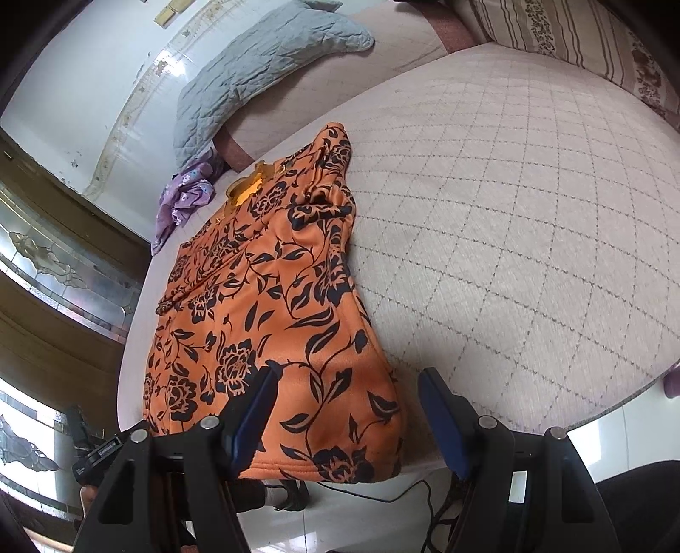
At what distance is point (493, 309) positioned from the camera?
14.7 centimetres

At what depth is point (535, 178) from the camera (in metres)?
0.16

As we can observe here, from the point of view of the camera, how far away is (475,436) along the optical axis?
0.218 feet

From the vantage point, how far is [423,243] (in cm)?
19.9

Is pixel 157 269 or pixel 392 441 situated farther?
pixel 157 269

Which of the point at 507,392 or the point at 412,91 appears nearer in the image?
the point at 507,392

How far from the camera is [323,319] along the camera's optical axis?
0.622 ft

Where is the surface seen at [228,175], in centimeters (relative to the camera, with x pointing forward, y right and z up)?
(71.5, -37.5, 39.9)

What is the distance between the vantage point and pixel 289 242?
0.841ft

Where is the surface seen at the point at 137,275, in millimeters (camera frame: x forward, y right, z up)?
(1064, -1096, 124)

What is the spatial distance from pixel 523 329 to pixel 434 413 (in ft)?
0.29

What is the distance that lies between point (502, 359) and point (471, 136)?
23.6 cm

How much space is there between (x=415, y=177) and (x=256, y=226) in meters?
0.20

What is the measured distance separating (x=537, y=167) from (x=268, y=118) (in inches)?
25.74

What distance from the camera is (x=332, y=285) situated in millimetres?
203

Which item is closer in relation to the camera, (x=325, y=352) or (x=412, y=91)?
(x=325, y=352)

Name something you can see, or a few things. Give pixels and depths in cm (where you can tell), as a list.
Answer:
- bed [510,213]: 16.4 cm
- thin black wire [387,501]
- purple cloth [183,204]: 64.1 cm
- gray pillow [264,64]

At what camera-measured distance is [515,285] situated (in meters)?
0.14
